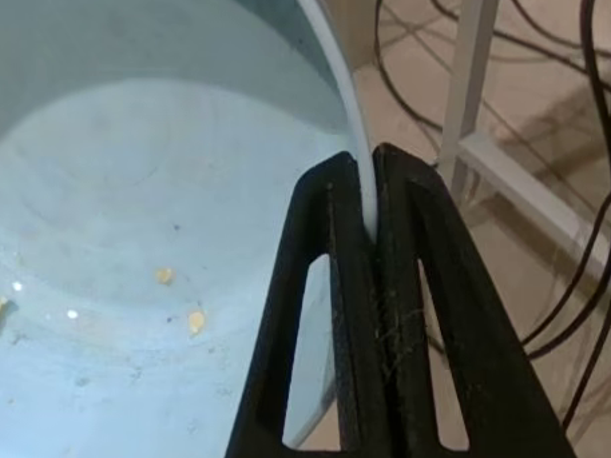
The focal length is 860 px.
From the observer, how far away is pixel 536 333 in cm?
82.0

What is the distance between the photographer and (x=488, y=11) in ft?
2.018

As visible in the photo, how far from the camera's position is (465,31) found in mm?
633

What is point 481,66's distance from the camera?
668mm

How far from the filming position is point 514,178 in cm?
73.6

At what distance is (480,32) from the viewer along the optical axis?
0.627 m

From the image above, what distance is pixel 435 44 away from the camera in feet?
3.340

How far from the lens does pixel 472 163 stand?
74.5 cm
